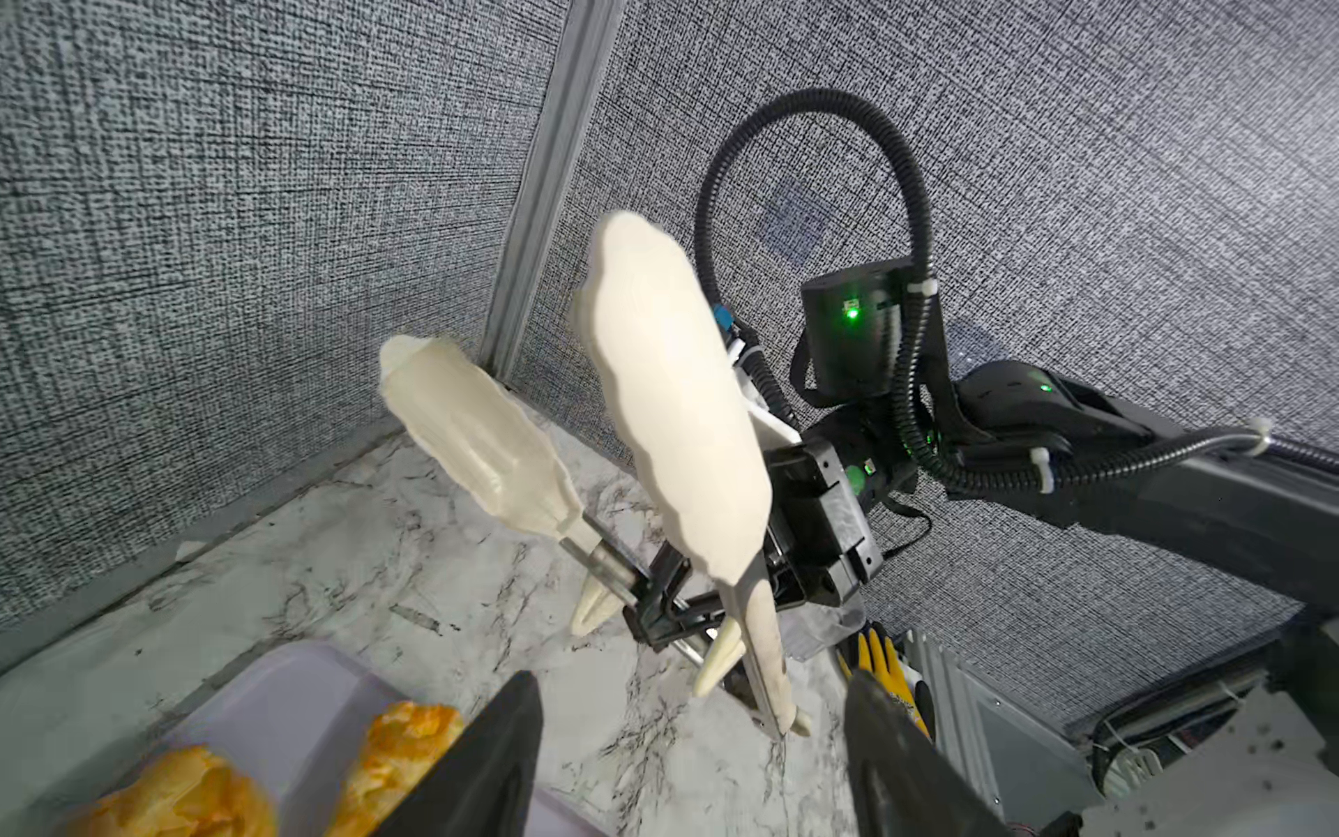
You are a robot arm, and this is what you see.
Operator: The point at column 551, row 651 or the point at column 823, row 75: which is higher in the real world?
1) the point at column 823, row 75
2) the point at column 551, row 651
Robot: 1
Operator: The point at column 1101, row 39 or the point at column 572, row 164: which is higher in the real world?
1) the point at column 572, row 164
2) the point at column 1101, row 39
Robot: 2
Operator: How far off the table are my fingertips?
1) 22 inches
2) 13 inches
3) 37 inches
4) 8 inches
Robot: 2
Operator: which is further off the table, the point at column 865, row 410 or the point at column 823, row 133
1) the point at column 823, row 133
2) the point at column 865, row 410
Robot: 1
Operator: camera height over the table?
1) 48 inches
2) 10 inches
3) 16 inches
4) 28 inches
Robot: 3
